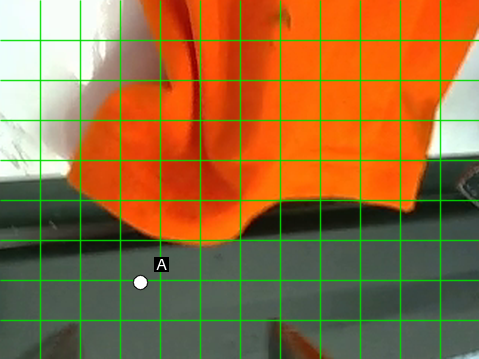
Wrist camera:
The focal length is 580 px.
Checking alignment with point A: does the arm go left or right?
Left.
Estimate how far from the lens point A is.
24.0 centimeters.
